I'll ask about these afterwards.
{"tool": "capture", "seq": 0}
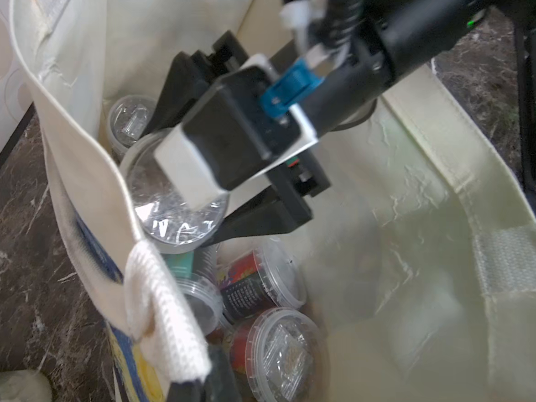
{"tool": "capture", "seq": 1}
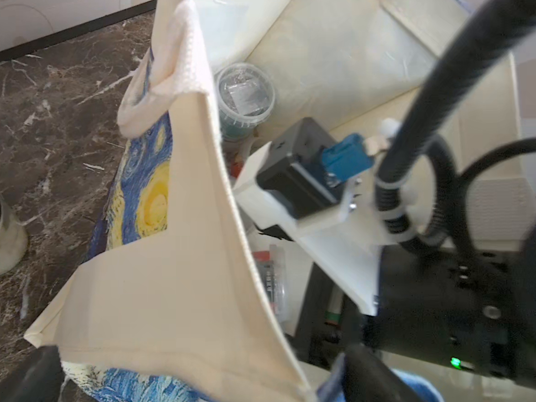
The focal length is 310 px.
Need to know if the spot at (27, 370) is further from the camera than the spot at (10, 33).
nope

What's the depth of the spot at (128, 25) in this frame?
448 mm

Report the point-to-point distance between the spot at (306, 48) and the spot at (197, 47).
215 mm

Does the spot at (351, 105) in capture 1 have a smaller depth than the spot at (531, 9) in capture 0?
nope

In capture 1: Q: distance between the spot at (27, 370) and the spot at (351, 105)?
307 mm

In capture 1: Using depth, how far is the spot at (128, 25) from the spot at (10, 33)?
172 mm

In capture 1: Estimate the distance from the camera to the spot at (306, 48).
297 mm

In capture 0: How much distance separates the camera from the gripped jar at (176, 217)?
184 mm

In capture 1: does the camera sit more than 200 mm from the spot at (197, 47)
nope

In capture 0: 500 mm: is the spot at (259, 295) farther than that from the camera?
nope

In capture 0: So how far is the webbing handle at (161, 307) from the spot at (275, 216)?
111 mm

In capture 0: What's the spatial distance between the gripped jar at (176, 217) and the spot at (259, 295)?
124 mm

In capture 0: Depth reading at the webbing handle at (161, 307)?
81 mm

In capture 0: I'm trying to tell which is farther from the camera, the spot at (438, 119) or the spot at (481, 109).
the spot at (481, 109)

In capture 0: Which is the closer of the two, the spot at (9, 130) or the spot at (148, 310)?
the spot at (148, 310)

